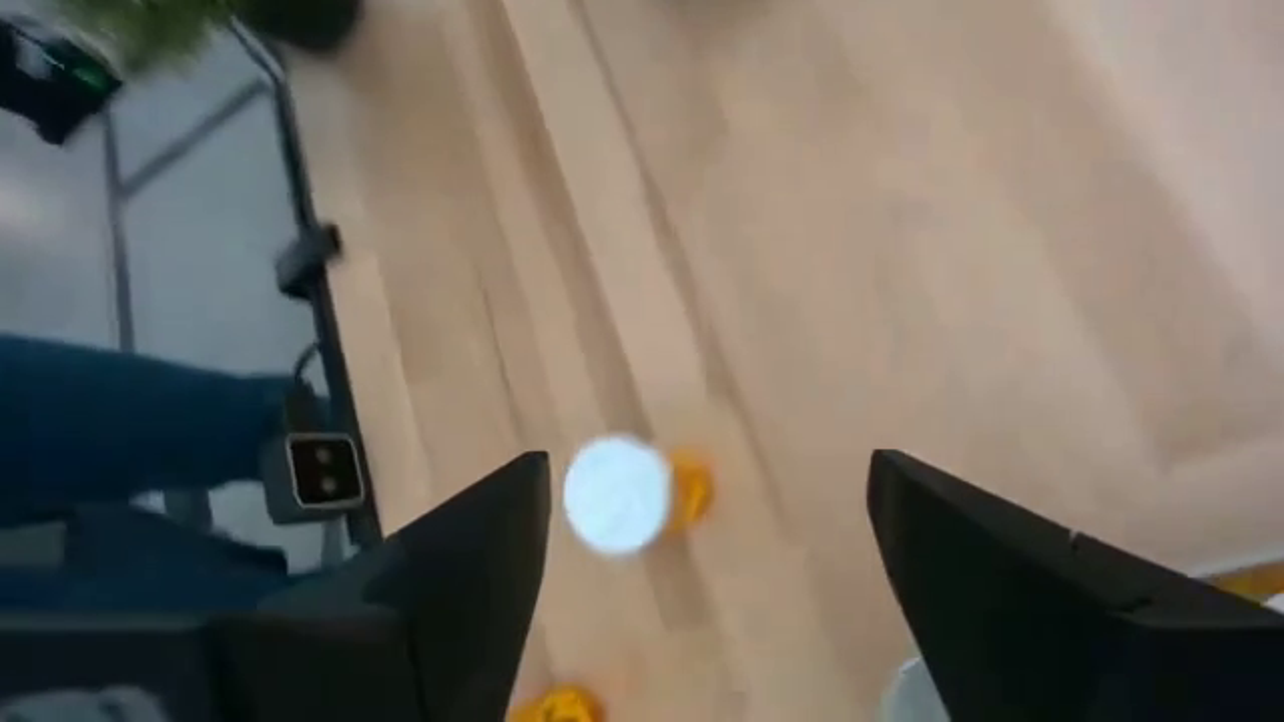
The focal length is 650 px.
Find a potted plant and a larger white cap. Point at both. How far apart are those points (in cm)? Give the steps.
Potted plant: pixel (153, 31), depth ≈ 34.5 cm
Larger white cap: pixel (616, 492), depth ≈ 25.4 cm
Offset in the image plane ≈ 34.2 cm
Depth offset = 34.5 - 25.4 = 9.1 cm
Distance = √(offset in the image plane² + depth offset²) = √(34.2² + 9.1²) = 35.4 cm
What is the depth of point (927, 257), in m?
0.279
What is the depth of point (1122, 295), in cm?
24.8
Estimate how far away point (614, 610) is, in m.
0.318
